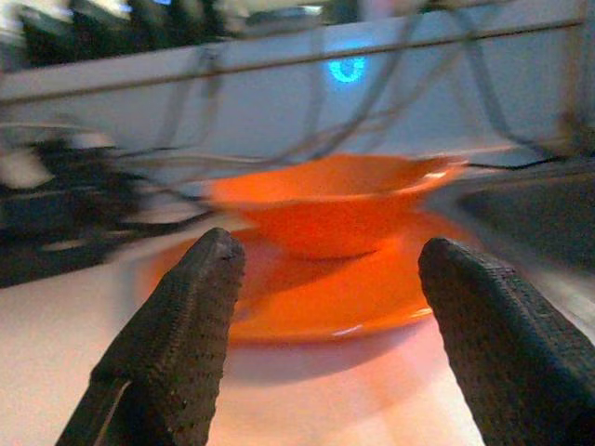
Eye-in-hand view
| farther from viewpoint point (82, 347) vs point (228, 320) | point (82, 347) |
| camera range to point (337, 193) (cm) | 40.1 |
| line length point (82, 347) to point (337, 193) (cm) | 26.7 |
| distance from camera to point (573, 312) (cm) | 20.1 |
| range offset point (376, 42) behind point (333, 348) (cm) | 34.0 |
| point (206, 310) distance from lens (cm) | 7.4 |
